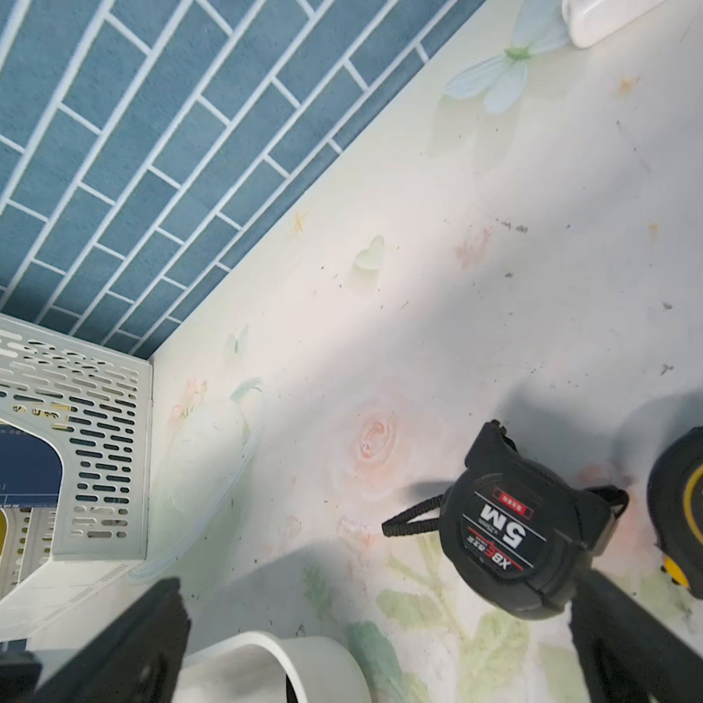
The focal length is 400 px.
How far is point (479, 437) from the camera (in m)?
0.210
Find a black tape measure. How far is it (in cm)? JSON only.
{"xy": [524, 528], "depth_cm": 17.8}
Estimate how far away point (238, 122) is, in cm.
41.8
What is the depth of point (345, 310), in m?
0.359
